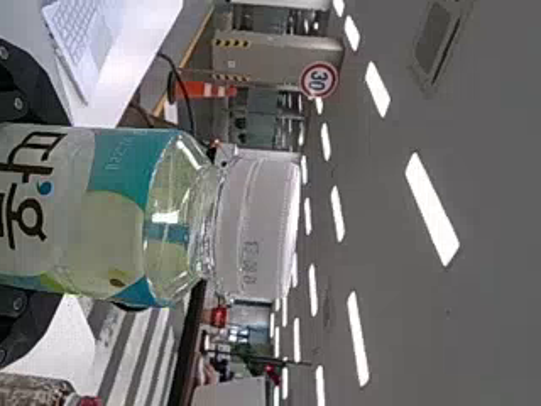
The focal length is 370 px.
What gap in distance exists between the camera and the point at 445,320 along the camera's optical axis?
3.271 m

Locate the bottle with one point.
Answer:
(119, 217)

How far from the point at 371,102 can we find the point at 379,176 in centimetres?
113.8

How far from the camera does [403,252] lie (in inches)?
159.27

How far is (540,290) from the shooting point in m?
2.354

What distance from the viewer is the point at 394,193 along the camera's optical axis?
432.5cm

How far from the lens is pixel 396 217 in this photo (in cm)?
426.1

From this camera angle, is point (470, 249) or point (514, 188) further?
point (470, 249)

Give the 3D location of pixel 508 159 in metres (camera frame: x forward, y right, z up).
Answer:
(2.632, 1.610, 0.295)

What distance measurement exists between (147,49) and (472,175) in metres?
2.675

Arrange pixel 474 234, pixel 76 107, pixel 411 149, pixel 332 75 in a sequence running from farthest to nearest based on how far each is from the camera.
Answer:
pixel 332 75, pixel 411 149, pixel 474 234, pixel 76 107

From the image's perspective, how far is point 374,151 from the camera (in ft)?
16.377

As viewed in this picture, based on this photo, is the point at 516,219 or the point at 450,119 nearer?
the point at 516,219

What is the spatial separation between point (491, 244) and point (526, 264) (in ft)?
1.060

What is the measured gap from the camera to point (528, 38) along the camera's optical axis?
2.518m

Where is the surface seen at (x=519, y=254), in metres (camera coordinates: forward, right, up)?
(2.506, 1.604, -0.334)

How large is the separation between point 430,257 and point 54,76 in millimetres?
3673

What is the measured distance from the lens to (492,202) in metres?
2.754
